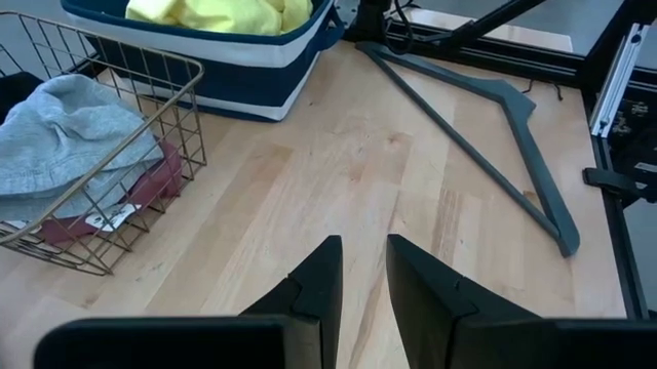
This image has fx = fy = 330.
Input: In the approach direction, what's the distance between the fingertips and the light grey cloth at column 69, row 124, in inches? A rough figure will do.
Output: Along the tool axis, the light grey cloth at column 69, row 124 sits beyond the tool tip by 8 in.
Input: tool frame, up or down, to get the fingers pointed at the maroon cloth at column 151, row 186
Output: In the gripper's own frame, the vertical direction toward the maroon cloth at column 151, row 186 is down.
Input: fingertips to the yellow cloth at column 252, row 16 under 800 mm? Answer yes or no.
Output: yes
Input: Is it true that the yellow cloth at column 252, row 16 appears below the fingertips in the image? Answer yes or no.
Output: No.
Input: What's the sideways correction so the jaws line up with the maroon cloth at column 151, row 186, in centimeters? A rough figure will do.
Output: In the left-right direction, the maroon cloth at column 151, row 186 is displaced from the claw by 20 cm to the left.
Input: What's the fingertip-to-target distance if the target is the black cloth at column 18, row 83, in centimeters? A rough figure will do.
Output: The Euclidean distance from the gripper fingertips to the black cloth at column 18, row 83 is 43 cm.
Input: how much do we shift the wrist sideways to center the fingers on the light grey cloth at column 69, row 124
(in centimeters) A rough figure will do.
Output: To be in line with the light grey cloth at column 69, row 124, the fingertips should slide 24 cm to the left.
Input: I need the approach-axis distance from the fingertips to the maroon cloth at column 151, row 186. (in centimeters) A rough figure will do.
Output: Projected onto the approach axis, the distance from the fingertips to the maroon cloth at column 151, row 186 comes to 22 cm.
